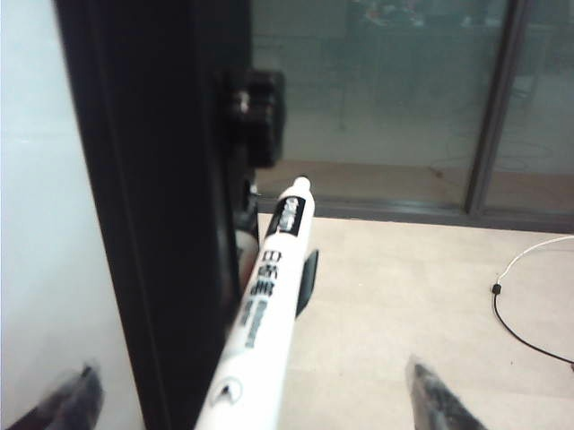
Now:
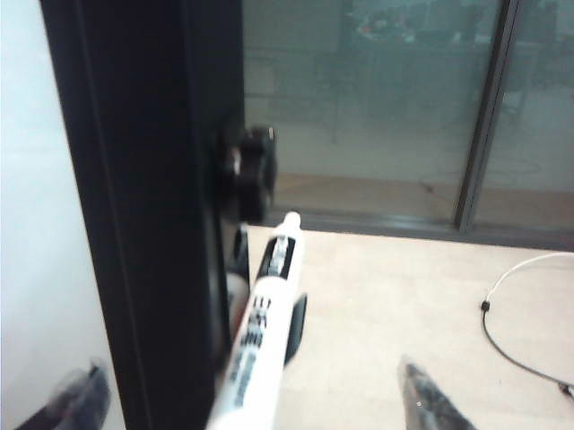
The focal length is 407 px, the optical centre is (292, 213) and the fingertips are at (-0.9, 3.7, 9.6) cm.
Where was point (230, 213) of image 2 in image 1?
[237, 161]
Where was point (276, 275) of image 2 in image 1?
[286, 232]
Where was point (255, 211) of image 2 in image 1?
[263, 156]
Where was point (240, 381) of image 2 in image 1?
[250, 325]
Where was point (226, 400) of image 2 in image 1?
[237, 343]
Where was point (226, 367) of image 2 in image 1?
[236, 317]
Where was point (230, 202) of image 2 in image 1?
[238, 150]
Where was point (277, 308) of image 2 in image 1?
[288, 261]
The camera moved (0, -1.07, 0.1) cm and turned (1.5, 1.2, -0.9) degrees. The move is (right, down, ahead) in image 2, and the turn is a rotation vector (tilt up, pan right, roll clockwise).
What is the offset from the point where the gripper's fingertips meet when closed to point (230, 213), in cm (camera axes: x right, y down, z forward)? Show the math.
Same point in image 1: (237, 161)
Lens distortion: small
Corrected for the turn = (237, 161) rotated by (-1.5, -1.2, 0.9) degrees = (229, 171)
Disparity in y = 171 − 213 = -42 px
Pixels from centre = 171 − 213 = -42 px
Depth = (focal length × move down − pixels from centre × move ahead) / disparity = (407 × (-1.07) − (-42) × 0.1) / (-42) = (-435.49 − (-4.2)) / (-42) = -431.29 / (-42) = 10.3 cm
Right of the camera = (x − centre x) × depth / focal length = (230 − 292) × 10.3 / 407 = -1.6 cm
Down from the camera = (y − centre y) × depth / focal length = (213 − 213) × 10.3 / 407 = 0.0 cm
Offset = (right, down, depth) − fingertips = (-1.6, 0.0, 10.3) − (-0.9, 3.7, 9.6) = (-0.7, -3.7, 0.7) cm
Between the fingers? no
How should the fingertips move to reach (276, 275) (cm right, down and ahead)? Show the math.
Same point in image 1: (286, 232)
Lens distortion: small
Corrected for the turn = (286, 232) rotated by (-1.5, -1.2, 0.9) degrees = (277, 243)
Disparity in y = 243 − 275 = -32 px
Pixels from centre = 243 − 213 = 30 px
Depth = (focal length × move down − pixels from centre × move ahead) / disparity = (407 × (-1.07) − 30 × 0.1) / (-32) = (-435.49 − 3) / (-32) = -438.49 / (-32) = 13.7 cm
Right of the camera = (x − centre x) × depth / focal length = (276 − 292) × 13.7 / 407 = -0.5 cm
Down from the camera = (y − centre y) × depth / focal length = (275 − 213) × 13.7 / 407 = 2.1 cm
Offset = (right, down, depth) − fingertips = (-0.5, 2.1, 13.7) − (-0.9, 3.7, 9.6) = (0.4, -1.6, 4.1) cm
Between the fingers? no
